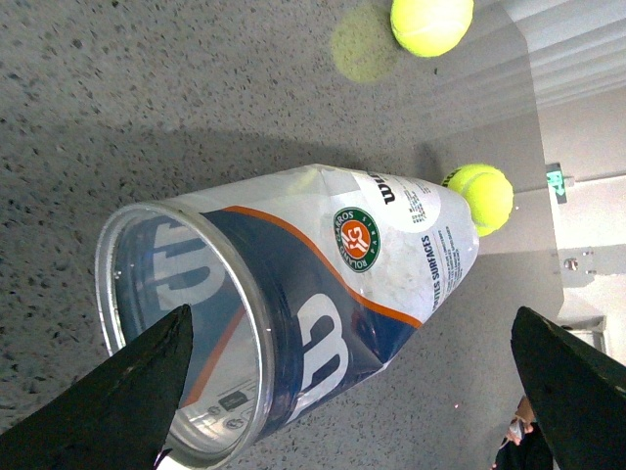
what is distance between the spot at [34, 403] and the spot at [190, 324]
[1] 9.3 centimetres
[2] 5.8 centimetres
2
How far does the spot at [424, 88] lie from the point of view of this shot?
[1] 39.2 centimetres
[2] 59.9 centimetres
1
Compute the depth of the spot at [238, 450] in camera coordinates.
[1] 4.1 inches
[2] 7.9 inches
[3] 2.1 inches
1
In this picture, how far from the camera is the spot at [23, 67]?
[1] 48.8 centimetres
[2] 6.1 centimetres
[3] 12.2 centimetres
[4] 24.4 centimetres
3
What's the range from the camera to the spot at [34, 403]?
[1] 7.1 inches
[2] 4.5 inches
2
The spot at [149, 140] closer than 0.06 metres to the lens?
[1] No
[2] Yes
1
